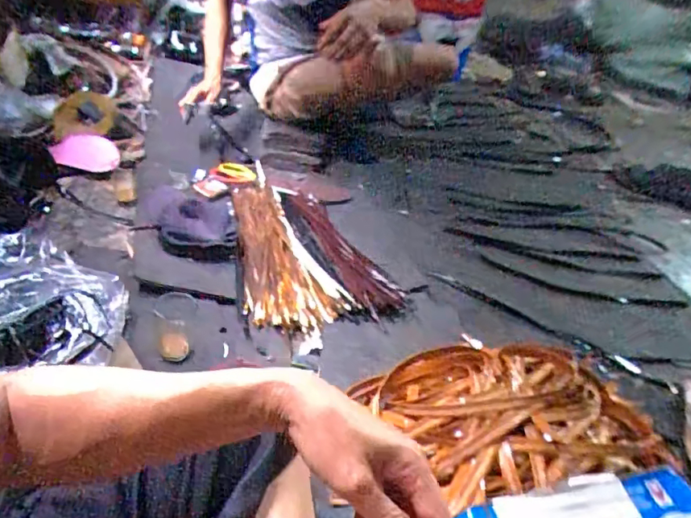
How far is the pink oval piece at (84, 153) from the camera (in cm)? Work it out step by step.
Edge pixels: (48, 148), (120, 157)
Real size ≈ 18.7 cm
Apparent size = sqrt((120 - 48)^2 + (157 - 148)^2) = 73 px
Focal length ≈ 520 px
Distance from the camera = focal length * real size / apparent size = 520 * 18.7 / 73 = 133.2 cm
